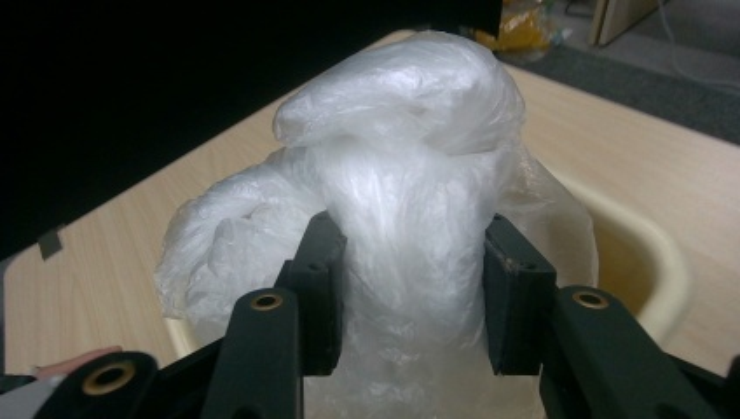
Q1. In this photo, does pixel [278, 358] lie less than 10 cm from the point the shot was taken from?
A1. yep

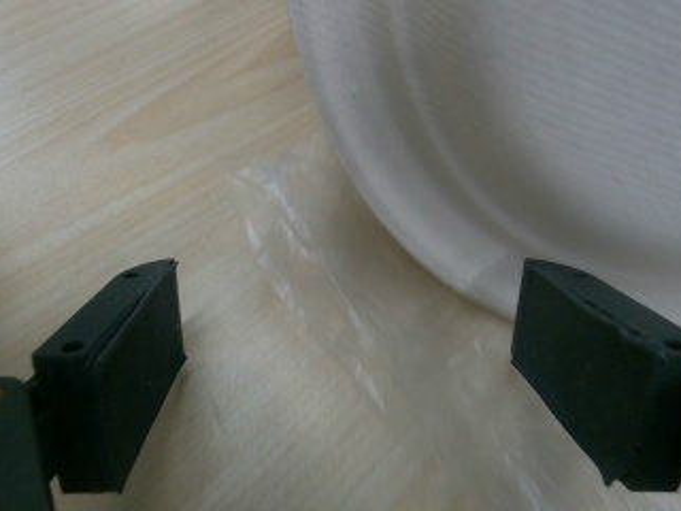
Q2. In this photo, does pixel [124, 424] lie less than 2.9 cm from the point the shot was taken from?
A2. nope

